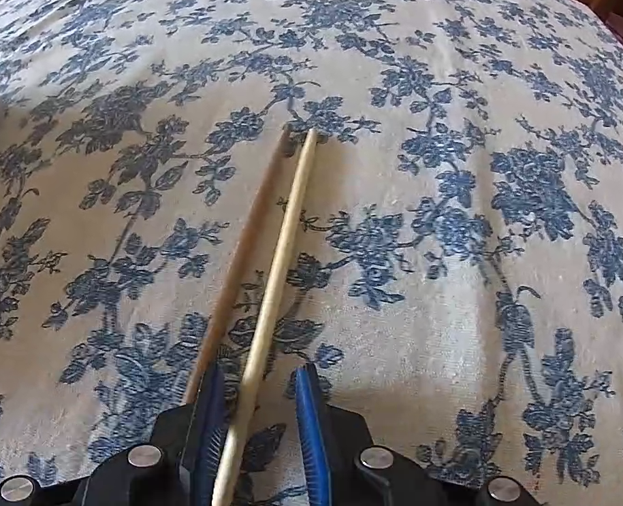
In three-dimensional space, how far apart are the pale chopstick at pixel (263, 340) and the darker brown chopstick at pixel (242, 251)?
3.8 cm.

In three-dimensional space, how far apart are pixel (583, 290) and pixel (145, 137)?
22.1 cm.

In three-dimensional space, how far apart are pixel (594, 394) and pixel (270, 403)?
12.3 cm.

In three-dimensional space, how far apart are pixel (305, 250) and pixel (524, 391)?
9.7 cm.

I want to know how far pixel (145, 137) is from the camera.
19.9 cm.

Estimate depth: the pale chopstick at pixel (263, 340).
13.5 cm.

